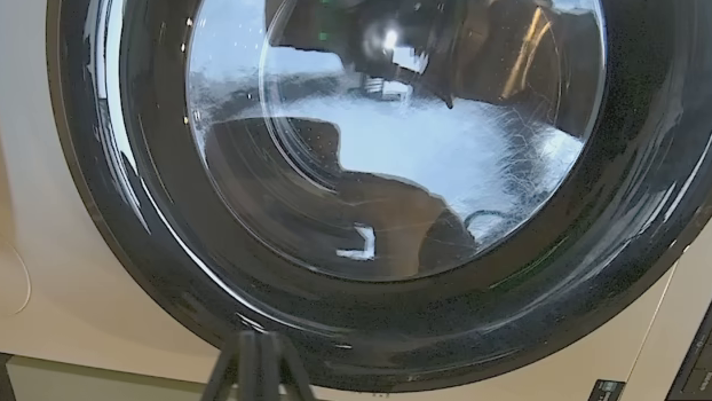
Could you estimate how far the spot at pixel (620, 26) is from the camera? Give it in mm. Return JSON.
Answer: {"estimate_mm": 407}
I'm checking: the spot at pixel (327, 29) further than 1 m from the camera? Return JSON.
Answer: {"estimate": false}
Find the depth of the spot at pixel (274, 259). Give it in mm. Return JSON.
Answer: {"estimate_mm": 471}
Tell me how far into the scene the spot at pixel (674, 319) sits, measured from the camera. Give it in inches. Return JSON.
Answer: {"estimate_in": 18.7}
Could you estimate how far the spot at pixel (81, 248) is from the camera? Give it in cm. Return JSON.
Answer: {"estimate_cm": 49.5}
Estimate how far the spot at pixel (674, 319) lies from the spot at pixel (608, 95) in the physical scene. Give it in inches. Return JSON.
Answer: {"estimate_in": 7.5}
